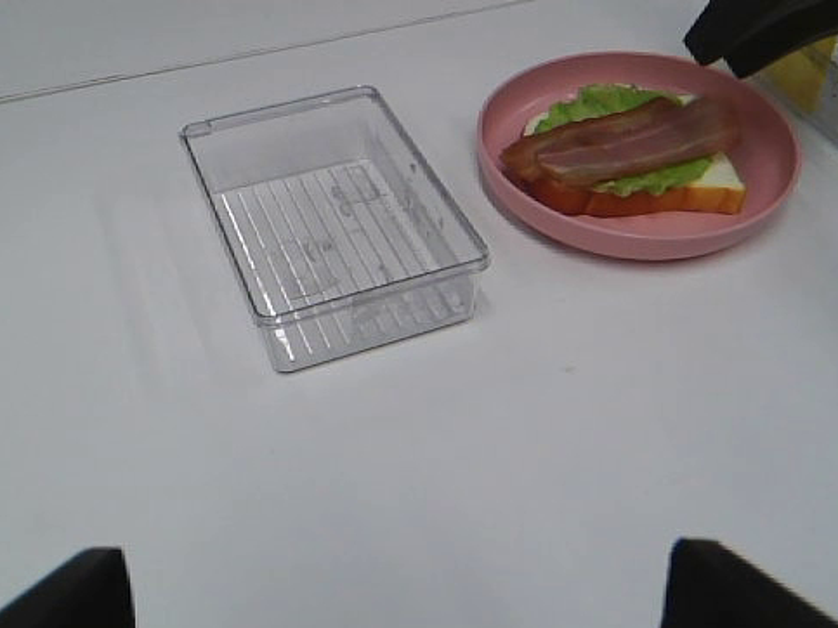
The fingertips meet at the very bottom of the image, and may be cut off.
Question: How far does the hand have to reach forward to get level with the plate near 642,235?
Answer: 40.3 cm

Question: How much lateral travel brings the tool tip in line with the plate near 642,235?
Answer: 15.2 cm to the right

